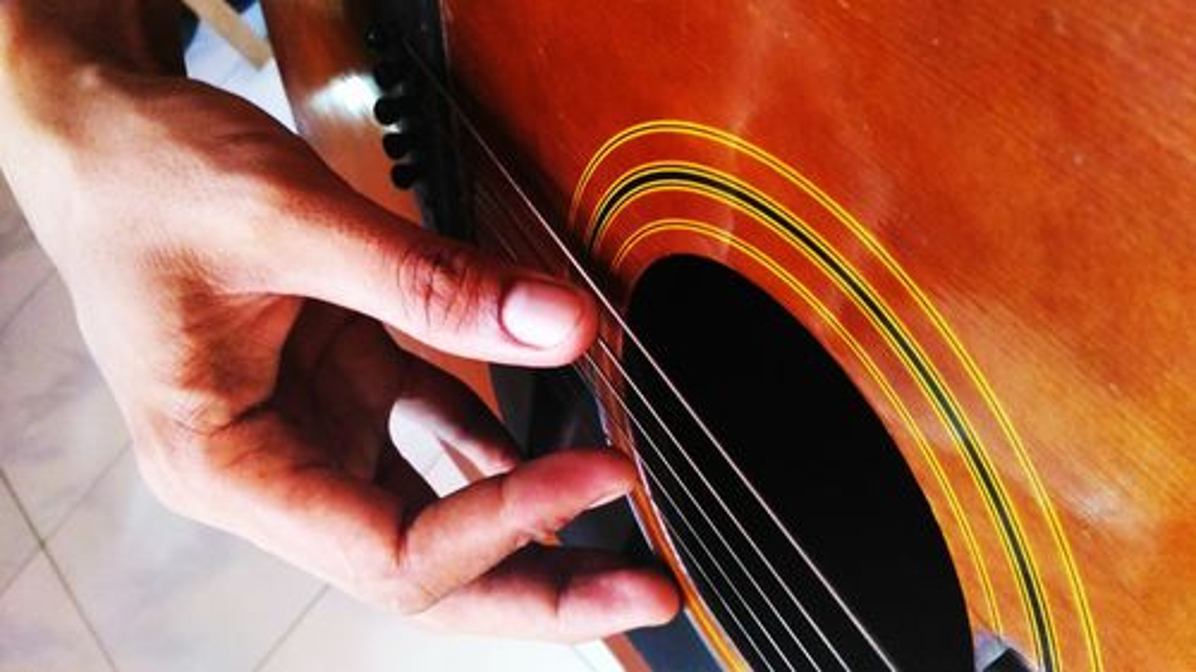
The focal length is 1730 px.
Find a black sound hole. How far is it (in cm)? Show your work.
Pixel: (792, 477)
Edge pixels: (649, 271), (902, 668)
Apparent span = √((902 - 649)² + (668 - 271)²) = 471 px
Real span ≈ 9.3 cm
Depth = focal length · real span / apparent span = 1730 · 9.3 / 471 = 34.2 cm
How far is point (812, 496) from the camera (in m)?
0.346
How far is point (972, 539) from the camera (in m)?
0.255
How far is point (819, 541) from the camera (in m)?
0.344
